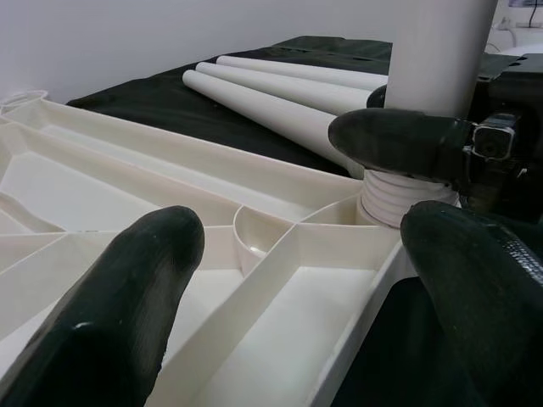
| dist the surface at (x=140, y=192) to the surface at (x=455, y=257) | 218 mm |
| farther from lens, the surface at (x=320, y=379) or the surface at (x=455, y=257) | the surface at (x=320, y=379) |
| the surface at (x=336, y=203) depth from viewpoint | 187 mm |
